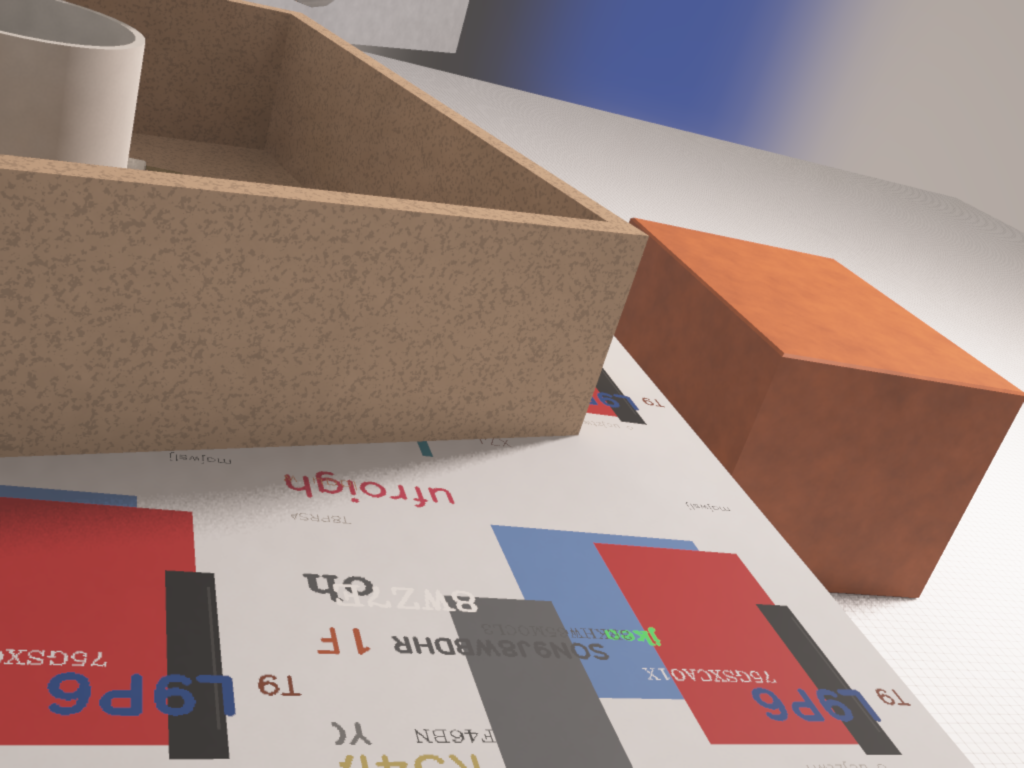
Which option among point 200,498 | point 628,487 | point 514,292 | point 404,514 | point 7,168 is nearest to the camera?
point 7,168

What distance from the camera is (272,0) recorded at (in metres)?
4.494

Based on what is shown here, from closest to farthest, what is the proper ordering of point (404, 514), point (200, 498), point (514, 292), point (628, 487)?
point (200, 498)
point (404, 514)
point (514, 292)
point (628, 487)

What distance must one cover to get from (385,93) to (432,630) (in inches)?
11.18

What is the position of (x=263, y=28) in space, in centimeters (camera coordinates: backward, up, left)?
(-54.7, 17.9, 12.5)

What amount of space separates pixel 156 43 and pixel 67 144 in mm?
212

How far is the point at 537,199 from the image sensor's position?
38.2 centimetres

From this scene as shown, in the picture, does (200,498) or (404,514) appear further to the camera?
(404,514)

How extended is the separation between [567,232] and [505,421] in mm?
67

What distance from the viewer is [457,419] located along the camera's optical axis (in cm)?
34.6

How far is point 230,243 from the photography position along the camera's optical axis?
275mm

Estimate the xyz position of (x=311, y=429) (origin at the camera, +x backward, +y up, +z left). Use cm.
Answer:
(-31.8, -1.3, 5.9)

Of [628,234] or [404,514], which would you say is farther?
[628,234]

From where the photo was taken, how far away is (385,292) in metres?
0.308

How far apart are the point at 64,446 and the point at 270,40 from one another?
33.3 centimetres

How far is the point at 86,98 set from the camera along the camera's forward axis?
333 millimetres

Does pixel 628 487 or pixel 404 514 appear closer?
pixel 404 514

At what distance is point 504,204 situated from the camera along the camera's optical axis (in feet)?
1.308

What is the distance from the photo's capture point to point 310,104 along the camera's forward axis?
533mm

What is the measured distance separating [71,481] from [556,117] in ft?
15.428

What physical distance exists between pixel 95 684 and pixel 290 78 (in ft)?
1.318

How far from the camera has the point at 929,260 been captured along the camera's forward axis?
14.137 ft

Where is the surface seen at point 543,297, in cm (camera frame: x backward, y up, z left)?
(-34.0, 2.7, -1.0)
